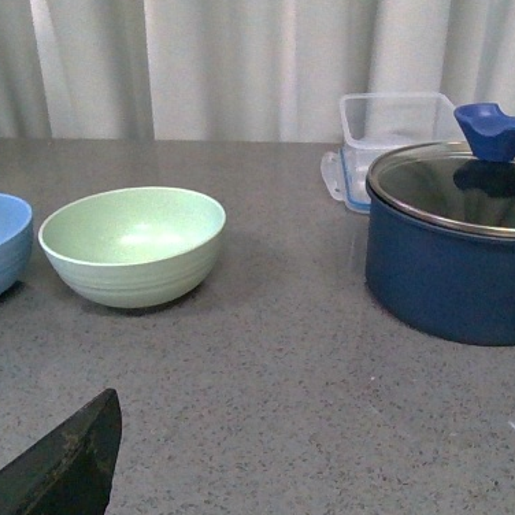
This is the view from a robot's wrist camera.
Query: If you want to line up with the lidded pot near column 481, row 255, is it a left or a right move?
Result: For alignment with the lidded pot near column 481, row 255, the direction of travel is right.
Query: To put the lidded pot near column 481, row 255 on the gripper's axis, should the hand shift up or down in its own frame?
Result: To aim directly at the lidded pot near column 481, row 255, the end effector must shift, in its own frame, down.
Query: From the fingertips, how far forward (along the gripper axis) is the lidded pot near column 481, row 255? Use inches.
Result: The forward offset of the lidded pot near column 481, row 255 from the gripper's fingertips along the tool axis is 8 in.
